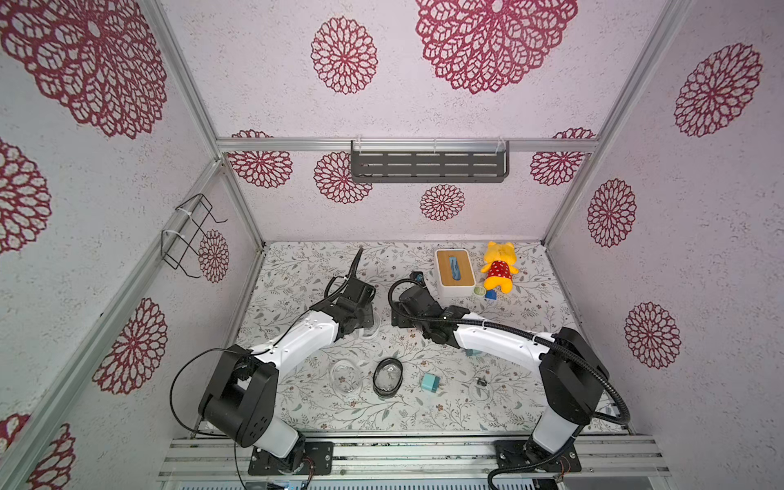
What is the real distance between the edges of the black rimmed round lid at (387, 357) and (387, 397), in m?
0.110
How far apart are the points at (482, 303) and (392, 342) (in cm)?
34.8
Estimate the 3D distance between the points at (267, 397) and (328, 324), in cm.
17.9
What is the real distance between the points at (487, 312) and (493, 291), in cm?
9.5
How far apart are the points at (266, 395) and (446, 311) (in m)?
0.380
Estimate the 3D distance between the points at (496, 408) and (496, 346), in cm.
38.6
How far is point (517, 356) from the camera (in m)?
0.523
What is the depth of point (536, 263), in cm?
117.4
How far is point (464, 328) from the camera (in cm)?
59.2
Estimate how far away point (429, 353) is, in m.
0.940
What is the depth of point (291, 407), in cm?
83.8
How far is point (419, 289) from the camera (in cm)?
67.2
